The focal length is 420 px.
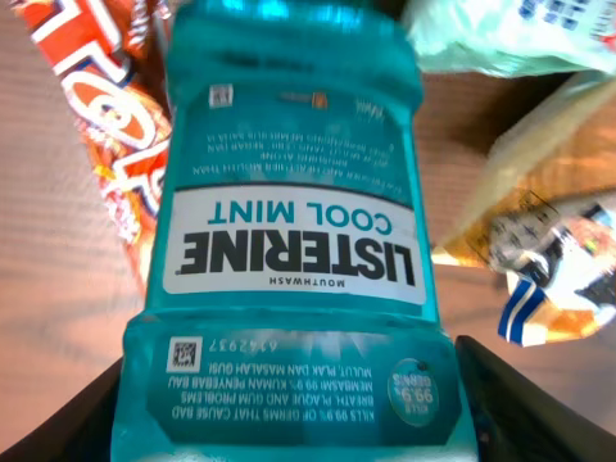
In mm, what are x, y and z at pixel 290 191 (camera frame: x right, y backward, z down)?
(-3, -80, -7)

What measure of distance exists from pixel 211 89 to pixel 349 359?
63 millimetres

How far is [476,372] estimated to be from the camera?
7.8 centimetres

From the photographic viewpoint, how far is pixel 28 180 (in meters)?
0.17

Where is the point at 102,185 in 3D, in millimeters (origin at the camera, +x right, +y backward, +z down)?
(-78, -154, -17)

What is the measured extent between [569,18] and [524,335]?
0.15 m

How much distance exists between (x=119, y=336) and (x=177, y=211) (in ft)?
0.57

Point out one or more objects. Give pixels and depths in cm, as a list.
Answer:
- teal Listerine mouthwash bottle (291, 244): 7.5 cm

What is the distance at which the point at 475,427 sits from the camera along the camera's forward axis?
0.08 metres

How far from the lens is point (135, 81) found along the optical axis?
12.6cm

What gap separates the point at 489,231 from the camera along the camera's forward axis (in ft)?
0.47

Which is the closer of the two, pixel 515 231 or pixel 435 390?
pixel 435 390

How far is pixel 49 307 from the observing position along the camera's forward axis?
0.20 metres

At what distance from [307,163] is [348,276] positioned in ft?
0.08

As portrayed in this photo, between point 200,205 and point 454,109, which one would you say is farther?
point 454,109

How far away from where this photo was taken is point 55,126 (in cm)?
15.5

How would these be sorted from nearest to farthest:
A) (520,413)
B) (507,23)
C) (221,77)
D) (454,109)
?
(520,413) → (221,77) → (507,23) → (454,109)

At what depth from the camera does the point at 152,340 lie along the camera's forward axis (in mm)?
67
